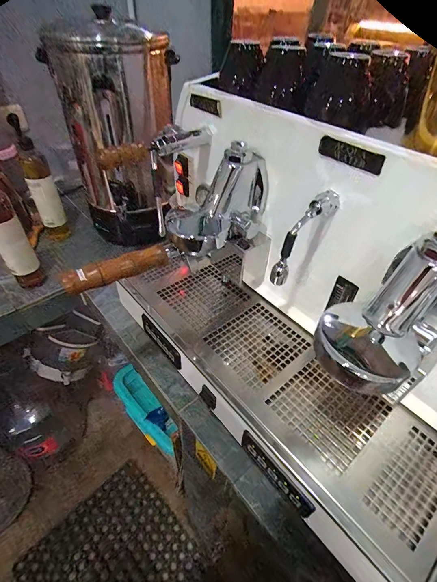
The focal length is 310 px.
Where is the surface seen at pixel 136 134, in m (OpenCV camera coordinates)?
(-0.209, -0.402, 0.787)

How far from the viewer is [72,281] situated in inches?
15.29

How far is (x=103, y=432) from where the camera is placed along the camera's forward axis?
56.87 inches

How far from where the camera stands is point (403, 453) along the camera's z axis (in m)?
0.380

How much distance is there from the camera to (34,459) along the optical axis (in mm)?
1225

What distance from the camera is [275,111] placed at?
1.239 ft

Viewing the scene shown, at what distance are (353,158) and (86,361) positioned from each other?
123.3cm

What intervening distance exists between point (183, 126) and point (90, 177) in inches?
16.61

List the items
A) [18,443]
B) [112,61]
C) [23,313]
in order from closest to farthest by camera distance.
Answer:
[112,61], [23,313], [18,443]

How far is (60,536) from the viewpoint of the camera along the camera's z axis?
3.889ft

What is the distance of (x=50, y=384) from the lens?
1246 millimetres

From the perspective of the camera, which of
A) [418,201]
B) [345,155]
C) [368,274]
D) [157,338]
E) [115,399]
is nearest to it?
[418,201]

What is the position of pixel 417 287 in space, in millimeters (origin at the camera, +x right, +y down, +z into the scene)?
(185, -4, 285)

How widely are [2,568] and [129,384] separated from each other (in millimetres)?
811

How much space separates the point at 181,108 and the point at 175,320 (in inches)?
15.00

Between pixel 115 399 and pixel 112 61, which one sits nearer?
pixel 112 61

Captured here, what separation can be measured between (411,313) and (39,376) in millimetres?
1333

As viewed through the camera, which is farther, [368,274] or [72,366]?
[72,366]

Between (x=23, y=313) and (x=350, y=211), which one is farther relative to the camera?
(x=23, y=313)

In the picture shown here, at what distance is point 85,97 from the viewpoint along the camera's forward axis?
0.709m

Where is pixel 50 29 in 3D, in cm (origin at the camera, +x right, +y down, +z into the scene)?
(-34.8, -54.4, 63.8)

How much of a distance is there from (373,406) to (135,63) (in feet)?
2.643

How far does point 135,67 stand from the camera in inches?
26.73
